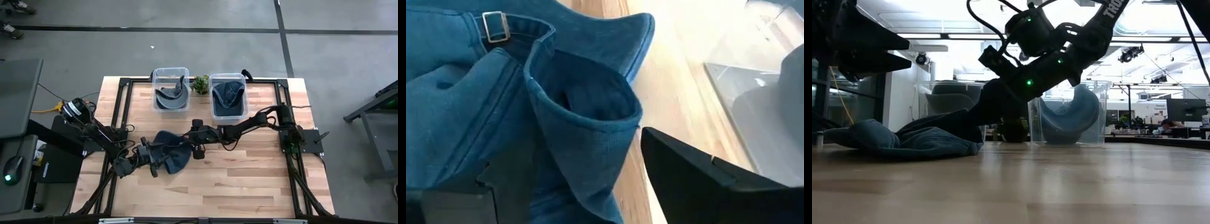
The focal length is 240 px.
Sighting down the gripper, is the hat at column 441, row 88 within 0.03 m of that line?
No

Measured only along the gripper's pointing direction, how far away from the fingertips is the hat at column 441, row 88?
0.028 m

